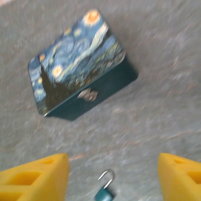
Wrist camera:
Query: What lateral correction lines the TCP up with the padlock at (103,193)? Use cm.
Result: That's 1.4 cm to the left.
Query: Teleop check — nudging the hand 20 cm forward, would it still be short of the padlock at (103,193)? Return a boolean.
Result: False
Query: Which direction along the image's vertical axis must the gripper shift to point at the padlock at (103,193)?
Result: Nudge it down.
